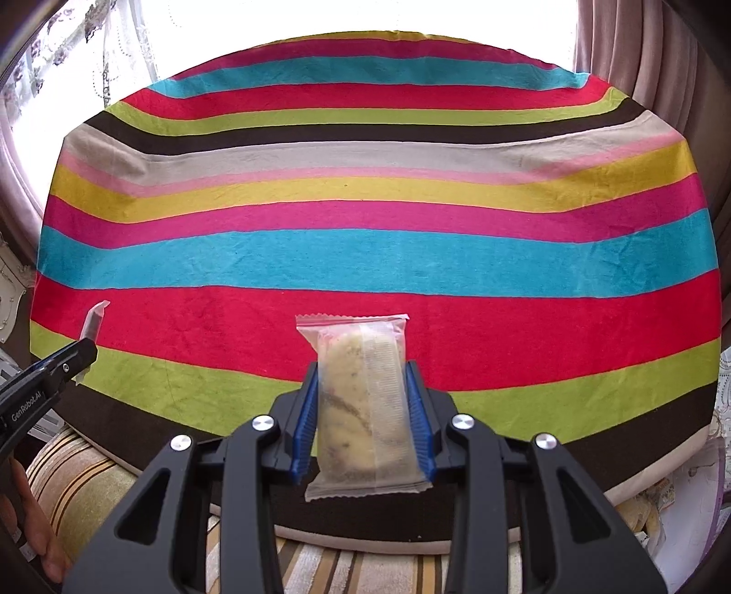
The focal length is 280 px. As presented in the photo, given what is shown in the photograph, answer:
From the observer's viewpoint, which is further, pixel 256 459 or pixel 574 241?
pixel 574 241

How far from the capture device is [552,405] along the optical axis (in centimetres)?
13.9

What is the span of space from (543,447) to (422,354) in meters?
0.108

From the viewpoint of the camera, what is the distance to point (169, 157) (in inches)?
12.34

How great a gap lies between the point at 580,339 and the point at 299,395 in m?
0.195

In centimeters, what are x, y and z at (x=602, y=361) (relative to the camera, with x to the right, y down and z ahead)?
(17.7, 4.5, 15.0)

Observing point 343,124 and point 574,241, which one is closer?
point 574,241

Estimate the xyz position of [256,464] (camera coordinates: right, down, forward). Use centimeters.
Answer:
(-2.7, 4.1, 5.8)

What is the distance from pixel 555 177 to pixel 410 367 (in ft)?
0.974

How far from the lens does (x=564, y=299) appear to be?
183 millimetres

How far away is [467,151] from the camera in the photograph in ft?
0.998

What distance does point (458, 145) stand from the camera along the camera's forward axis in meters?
0.310

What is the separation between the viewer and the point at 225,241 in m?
0.234

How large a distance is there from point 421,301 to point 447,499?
12.6 cm

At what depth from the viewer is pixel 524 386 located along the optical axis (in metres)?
0.149

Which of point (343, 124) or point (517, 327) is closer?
point (517, 327)

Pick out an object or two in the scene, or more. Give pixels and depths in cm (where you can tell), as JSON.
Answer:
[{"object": "clear-wrapped yellow cake snack", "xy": [363, 402]}, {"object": "striped cushion", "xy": [78, 485]}, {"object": "striped cloth", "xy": [366, 256], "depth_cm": 21.3}]

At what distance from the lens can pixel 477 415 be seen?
0.142m
